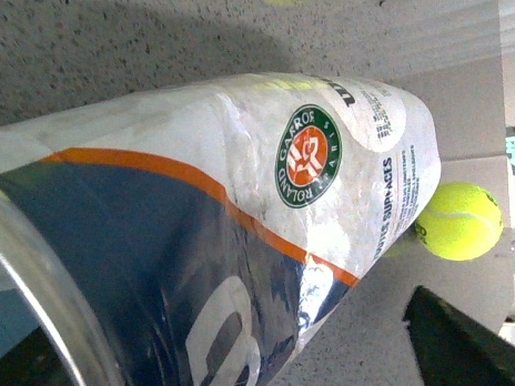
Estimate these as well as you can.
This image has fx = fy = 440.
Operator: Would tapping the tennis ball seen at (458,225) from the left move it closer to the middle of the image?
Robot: no
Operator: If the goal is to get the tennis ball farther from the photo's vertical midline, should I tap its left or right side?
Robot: left
